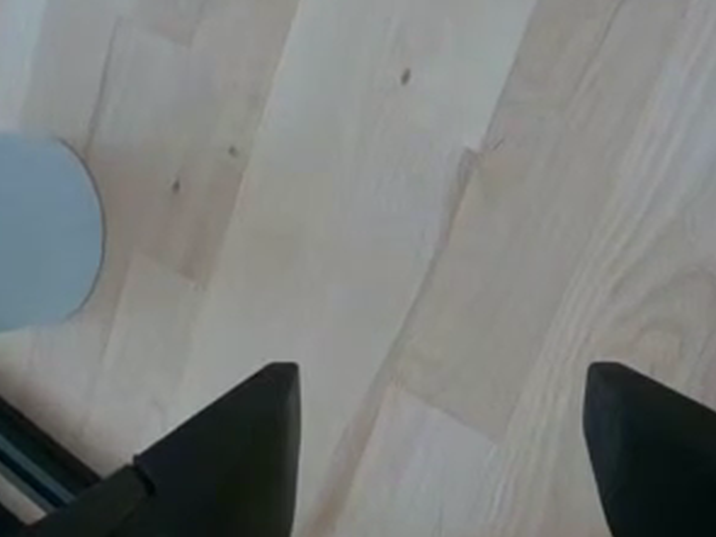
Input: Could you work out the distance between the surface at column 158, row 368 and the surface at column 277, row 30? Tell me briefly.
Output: roughly 6.3 in
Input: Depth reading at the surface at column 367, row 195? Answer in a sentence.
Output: That's 11.8 in.
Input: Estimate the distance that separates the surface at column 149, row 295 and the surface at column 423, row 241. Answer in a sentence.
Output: I get 5.6 in.
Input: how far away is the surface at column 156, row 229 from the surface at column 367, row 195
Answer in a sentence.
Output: It's about 4.4 in.
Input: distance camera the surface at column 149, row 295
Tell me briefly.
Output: Around 14.3 in.
